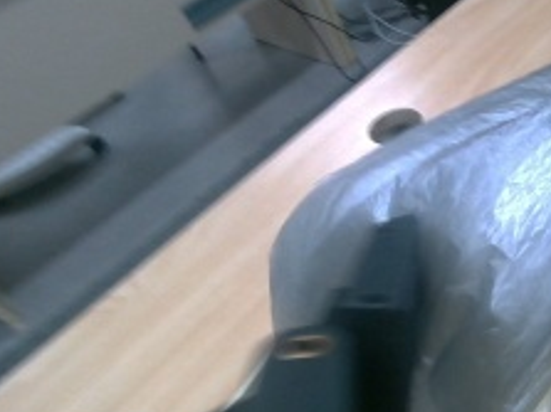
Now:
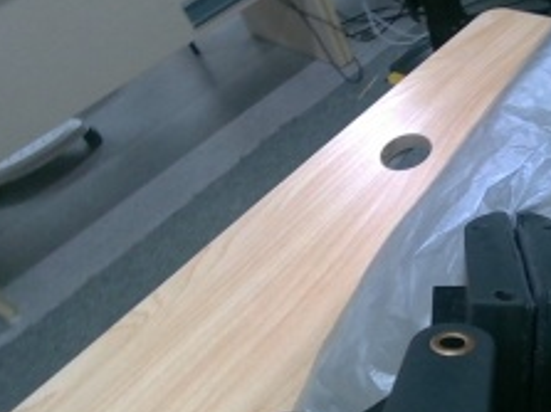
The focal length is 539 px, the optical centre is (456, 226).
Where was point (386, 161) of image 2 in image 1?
[375, 136]
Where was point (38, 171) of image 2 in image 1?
[44, 179]
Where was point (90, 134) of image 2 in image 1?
[96, 142]
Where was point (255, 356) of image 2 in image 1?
[234, 338]
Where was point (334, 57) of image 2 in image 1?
[336, 58]
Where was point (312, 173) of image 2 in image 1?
[299, 152]
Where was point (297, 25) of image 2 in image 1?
[299, 27]
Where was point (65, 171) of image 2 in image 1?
[70, 178]
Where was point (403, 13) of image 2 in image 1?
[405, 13]
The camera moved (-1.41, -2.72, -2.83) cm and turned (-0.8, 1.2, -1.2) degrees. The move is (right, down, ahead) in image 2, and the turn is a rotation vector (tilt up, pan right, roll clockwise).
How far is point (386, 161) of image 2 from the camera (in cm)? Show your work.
In image 1: (375, 136)
Lens distortion: small
With the camera's turn undone = (375, 136) rotated by (0.8, -1.2, 1.2) degrees = (365, 126)
Shift in y = 126 − 161 = -35 px
Pixels from centre = 126 − 226 = -100 px
Depth = (focal length × move down − pixels from centre × move ahead) ÷ shift = (539 × (-2.72) − (-100) × (-2.83)) ÷ (-35) = (-1466.08 − 283) ÷ (-35) = -1749.08 ÷ (-35) = 50.0 cm
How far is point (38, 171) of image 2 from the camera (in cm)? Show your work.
In image 1: (44, 179)
Lens distortion: too large to triangulate
Depth by eye ≈ 169.9 cm
